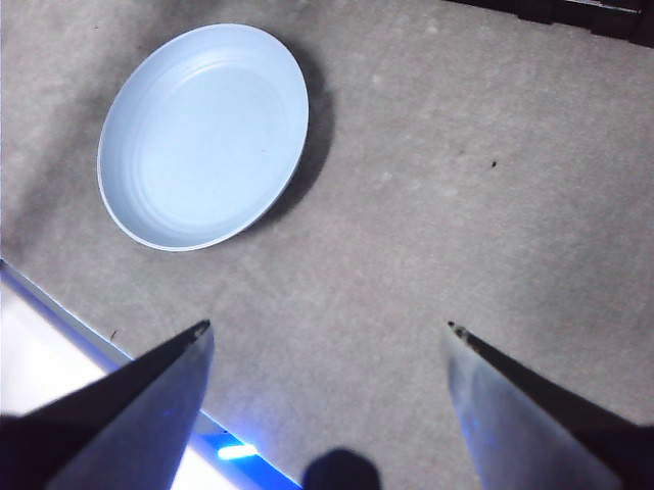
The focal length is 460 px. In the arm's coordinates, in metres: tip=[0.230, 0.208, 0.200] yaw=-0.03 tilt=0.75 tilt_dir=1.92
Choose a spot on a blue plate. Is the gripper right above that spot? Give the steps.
Blue plate: pixel (204, 133)
Where the gripper would land: (422, 366)
Gap right in the image ≈ -0.178 m
Gap up in the image ≈ 0.197 m
Image right, in the arm's axes = (cos(yaw), sin(yaw)) = (cos(-0.03), sin(-0.03)) = (1.000, -0.030)
Image up, in the arm's axes = (-sin(yaw), cos(yaw)) = (0.030, 1.000)
Move = gap right × image right + gap up × image up = -0.178 × (1.000, -0.030) + 0.197 × (0.030, 1.000) = (-0.172, 0.202) m
New position = tip + move = (0.230, 0.208) + (-0.172, 0.202) = (0.058, 0.410) m
Length of the move = √((-0.172)² + 0.202²) = 0.265 m
Lined up (within 0.02 m)? 0.265 ≥ 0.02, so no
